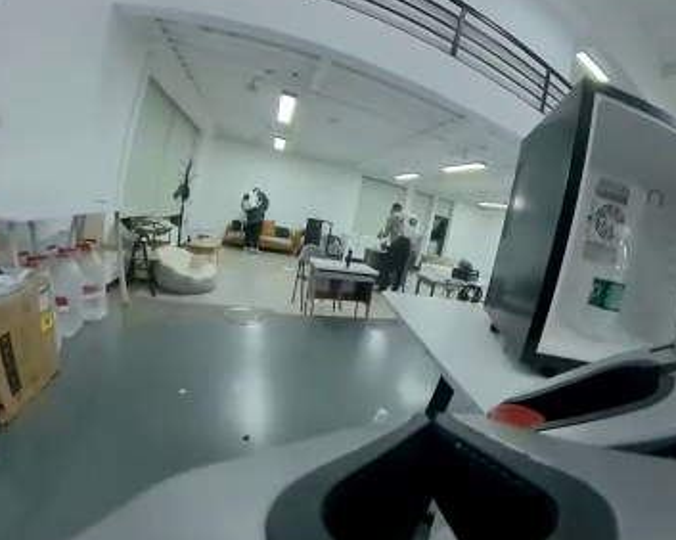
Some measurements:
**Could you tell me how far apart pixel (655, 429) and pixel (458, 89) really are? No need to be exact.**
333 centimeters

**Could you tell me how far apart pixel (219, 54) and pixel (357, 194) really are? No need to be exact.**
450 centimeters

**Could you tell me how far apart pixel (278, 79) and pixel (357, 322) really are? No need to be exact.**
328 centimeters

